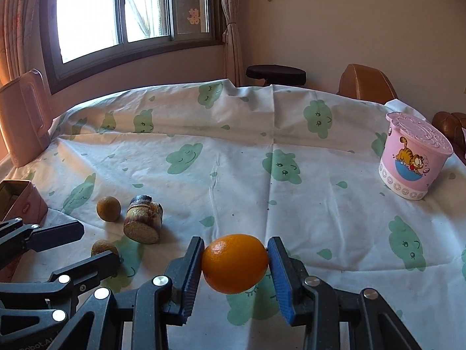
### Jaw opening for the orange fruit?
~1.4 in.

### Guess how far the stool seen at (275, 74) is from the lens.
~63.4 in.

